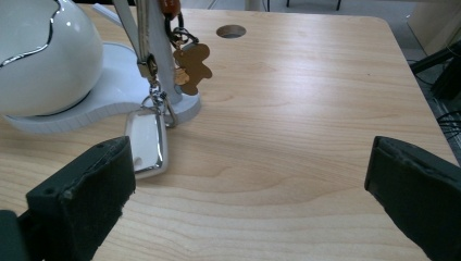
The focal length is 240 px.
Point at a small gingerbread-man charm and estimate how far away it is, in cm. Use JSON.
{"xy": [189, 57], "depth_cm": 22.2}
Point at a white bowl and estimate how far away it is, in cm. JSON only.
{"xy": [50, 44], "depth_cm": 19.4}
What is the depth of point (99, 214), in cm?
6.7
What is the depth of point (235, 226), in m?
0.18
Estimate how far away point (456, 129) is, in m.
1.04
